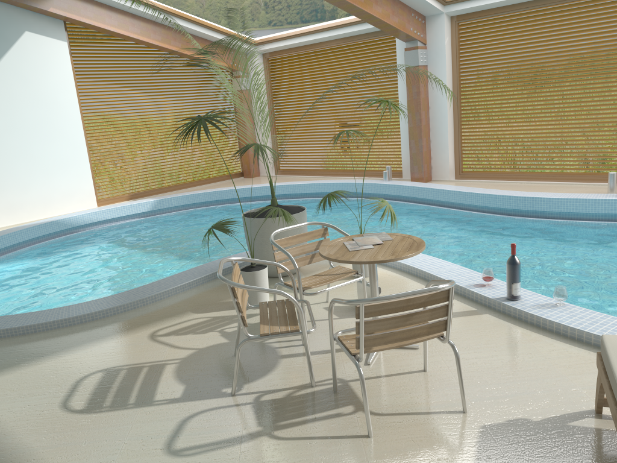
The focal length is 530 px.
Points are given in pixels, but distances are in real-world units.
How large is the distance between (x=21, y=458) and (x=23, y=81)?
883 cm

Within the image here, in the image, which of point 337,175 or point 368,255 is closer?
point 368,255

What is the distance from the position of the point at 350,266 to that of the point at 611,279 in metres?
2.54

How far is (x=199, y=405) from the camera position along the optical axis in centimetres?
315

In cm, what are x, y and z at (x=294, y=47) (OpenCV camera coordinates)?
(-31, -426, 1240)

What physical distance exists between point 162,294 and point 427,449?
3.20 meters

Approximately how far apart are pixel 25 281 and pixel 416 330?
239 inches

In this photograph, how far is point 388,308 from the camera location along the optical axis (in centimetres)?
267

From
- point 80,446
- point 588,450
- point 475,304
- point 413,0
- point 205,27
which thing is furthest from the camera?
point 205,27

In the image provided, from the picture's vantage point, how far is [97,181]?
18269mm

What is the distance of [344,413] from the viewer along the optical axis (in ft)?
9.63

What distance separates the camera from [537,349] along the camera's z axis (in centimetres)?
344

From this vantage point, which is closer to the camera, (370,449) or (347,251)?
(370,449)

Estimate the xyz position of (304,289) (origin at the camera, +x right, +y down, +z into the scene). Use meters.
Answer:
(-0.03, 0.42, 3.90)

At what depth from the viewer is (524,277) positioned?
551 cm

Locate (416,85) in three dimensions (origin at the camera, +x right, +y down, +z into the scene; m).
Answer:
(2.01, -2.73, 9.98)

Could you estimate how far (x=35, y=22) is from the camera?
9.84 meters

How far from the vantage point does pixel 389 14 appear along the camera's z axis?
355 inches

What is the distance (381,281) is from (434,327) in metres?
2.18

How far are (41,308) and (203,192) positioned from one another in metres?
5.76

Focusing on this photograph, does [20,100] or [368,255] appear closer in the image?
[368,255]

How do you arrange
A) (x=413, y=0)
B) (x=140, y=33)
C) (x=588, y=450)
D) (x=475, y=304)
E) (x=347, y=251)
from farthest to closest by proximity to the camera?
(x=140, y=33)
(x=413, y=0)
(x=475, y=304)
(x=347, y=251)
(x=588, y=450)

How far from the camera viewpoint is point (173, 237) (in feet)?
29.0
